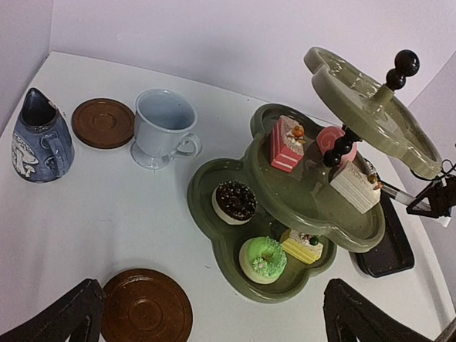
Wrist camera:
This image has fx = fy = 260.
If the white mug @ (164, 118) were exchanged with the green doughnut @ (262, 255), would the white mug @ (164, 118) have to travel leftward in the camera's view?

no

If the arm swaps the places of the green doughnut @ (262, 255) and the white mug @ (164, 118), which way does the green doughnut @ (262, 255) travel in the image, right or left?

left

